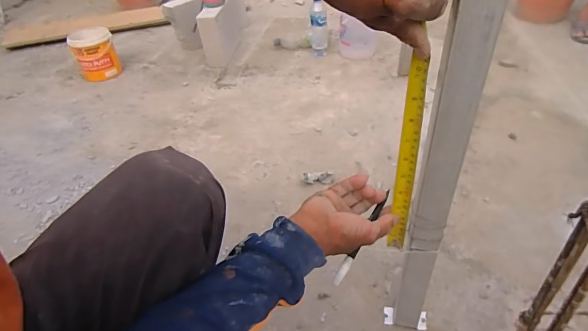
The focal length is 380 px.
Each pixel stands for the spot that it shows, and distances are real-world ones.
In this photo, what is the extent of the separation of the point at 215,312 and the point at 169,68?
145.0 centimetres

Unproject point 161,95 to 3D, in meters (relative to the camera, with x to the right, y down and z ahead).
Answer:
(-0.503, -0.264, 1.423)

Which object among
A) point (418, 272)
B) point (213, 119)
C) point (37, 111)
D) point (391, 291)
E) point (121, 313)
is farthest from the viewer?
point (37, 111)

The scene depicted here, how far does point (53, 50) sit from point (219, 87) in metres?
1.070

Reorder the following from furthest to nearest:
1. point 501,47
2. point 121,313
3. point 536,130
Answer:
point 501,47
point 536,130
point 121,313

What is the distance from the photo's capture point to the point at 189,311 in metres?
0.336

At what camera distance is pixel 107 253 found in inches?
12.88

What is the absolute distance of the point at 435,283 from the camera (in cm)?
70.5

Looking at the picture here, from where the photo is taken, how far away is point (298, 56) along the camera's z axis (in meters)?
1.585

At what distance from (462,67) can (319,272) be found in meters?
0.516

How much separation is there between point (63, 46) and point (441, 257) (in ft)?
6.513

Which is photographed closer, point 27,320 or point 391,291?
point 27,320

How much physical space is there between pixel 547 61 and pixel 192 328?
157.3cm

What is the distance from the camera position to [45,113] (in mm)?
1372

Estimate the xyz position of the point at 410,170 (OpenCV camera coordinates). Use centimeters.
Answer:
(13.5, 0.6, 43.4)

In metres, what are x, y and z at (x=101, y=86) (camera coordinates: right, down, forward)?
(-0.783, -0.321, 1.529)

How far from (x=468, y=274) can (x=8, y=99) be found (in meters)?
1.679

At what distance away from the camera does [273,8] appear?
2.213 m

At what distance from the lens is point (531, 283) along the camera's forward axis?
692mm

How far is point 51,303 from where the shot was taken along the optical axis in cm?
33.6

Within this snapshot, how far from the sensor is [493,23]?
12.27 inches

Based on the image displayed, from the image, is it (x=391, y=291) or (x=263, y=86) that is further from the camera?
(x=263, y=86)

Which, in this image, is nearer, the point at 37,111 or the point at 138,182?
the point at 138,182
